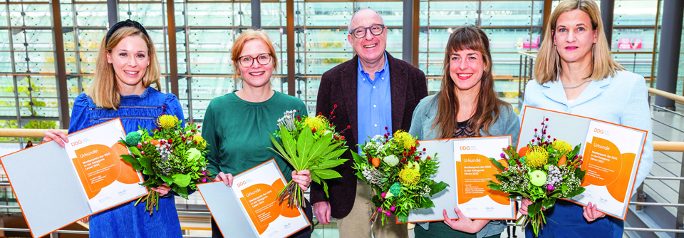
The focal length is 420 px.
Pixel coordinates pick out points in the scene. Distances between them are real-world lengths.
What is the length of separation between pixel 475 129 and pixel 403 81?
1.99 feet

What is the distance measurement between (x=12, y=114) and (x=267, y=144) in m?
14.3

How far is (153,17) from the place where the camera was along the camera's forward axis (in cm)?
1185

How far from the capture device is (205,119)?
2.09 meters

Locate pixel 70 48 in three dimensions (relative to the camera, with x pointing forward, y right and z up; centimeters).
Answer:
(1234, -793, 207)

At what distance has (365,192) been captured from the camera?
2.33m

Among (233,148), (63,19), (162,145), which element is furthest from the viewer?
(63,19)

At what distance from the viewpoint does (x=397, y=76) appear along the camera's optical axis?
2.35m

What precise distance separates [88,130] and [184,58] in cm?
1098

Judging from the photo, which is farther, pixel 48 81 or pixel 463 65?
pixel 48 81

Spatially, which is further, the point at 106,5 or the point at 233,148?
the point at 106,5

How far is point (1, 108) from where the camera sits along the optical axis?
12664mm

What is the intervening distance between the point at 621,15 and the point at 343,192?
11.2 metres

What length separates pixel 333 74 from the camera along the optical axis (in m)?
2.36

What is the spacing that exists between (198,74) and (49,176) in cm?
1096

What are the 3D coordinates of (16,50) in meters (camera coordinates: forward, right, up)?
(12.40, -9.55, 2.01)

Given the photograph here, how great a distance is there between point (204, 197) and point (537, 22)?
11.0 m

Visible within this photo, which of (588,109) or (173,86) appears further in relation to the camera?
(173,86)

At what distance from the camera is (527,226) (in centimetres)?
187

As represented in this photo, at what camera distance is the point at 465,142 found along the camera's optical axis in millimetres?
1771

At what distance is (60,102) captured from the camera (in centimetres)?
1268

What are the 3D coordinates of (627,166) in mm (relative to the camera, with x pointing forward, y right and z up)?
(1588, 1071, -178)

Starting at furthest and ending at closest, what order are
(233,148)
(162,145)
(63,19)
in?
(63,19) > (233,148) > (162,145)
